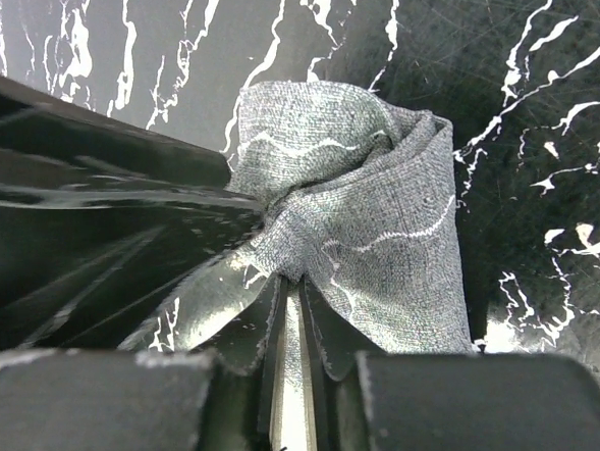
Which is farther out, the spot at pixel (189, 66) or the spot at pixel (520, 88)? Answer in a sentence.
Comparing the spot at pixel (189, 66) with the spot at pixel (520, 88), the object at greater depth is the spot at pixel (189, 66).

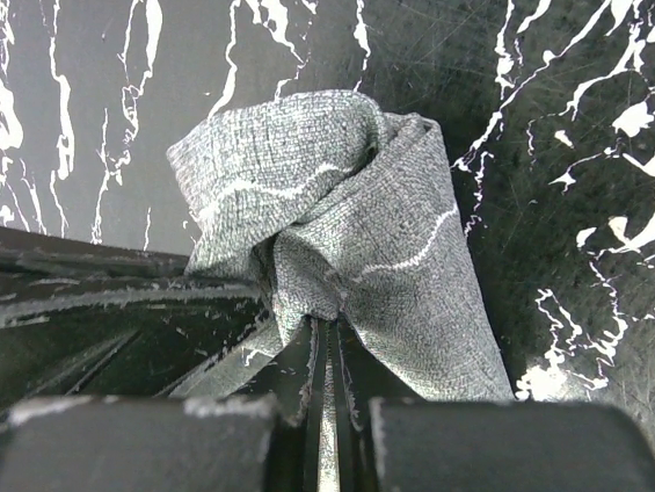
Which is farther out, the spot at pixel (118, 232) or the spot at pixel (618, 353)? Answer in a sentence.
Comparing the spot at pixel (118, 232) with the spot at pixel (618, 353), the object at greater depth is the spot at pixel (118, 232).

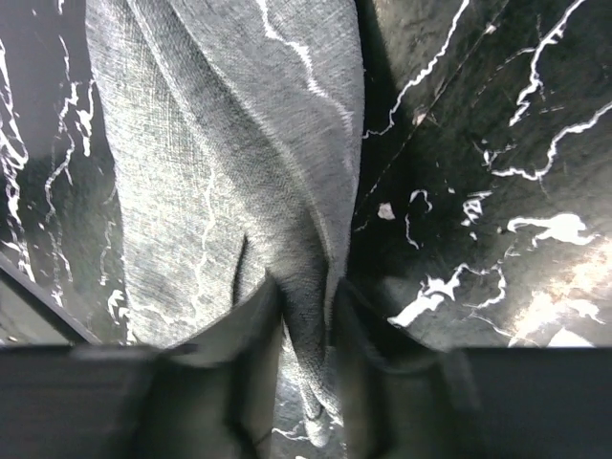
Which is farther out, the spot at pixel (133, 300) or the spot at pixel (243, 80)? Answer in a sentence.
Comparing the spot at pixel (133, 300) with the spot at pixel (243, 80), the object at greater depth is the spot at pixel (133, 300).

